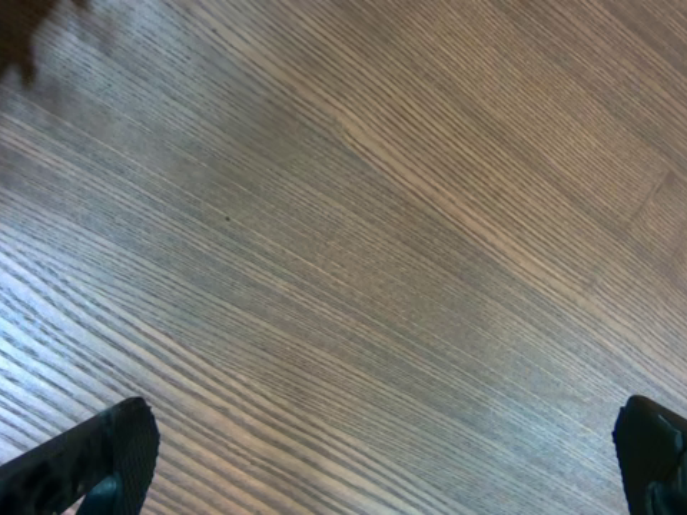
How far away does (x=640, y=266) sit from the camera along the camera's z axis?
0.249 meters

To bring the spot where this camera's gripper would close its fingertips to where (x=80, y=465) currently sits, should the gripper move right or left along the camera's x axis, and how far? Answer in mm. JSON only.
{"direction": "left", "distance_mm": 50}

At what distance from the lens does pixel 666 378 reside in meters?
0.259

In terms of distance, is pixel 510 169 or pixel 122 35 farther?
pixel 510 169

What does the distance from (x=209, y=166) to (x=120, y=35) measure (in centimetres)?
6.5

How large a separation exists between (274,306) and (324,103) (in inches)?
3.93

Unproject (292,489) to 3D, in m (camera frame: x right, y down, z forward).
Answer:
(-0.025, 0.119, 0.240)

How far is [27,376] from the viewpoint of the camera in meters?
0.221

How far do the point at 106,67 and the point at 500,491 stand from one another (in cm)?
29.0

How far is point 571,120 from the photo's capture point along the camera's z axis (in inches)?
9.27

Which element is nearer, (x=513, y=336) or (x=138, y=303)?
(x=138, y=303)

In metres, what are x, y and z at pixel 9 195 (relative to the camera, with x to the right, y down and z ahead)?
(-0.142, -0.027, 0.212)

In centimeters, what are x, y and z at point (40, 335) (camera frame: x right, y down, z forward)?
(-13.4, 3.5, 21.9)

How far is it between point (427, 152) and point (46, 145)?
0.169 meters

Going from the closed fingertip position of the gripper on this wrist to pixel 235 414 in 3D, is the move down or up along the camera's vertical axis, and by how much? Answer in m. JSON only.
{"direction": "down", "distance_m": 0.043}

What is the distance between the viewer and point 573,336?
9.80 inches

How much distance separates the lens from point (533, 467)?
0.836ft

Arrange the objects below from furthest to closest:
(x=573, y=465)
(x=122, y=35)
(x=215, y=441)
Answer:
(x=573, y=465) → (x=215, y=441) → (x=122, y=35)

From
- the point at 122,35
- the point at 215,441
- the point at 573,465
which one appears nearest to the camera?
the point at 122,35

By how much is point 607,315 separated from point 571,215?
0.205 feet

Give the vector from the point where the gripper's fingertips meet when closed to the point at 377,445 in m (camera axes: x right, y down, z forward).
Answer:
(0.009, 0.065, 0.148)

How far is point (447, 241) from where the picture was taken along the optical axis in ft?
0.771

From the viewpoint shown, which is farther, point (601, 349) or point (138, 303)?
point (601, 349)

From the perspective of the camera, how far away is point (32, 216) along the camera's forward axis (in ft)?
0.701

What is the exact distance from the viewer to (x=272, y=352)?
232 millimetres

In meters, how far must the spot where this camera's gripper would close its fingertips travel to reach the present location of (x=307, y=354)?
0.142
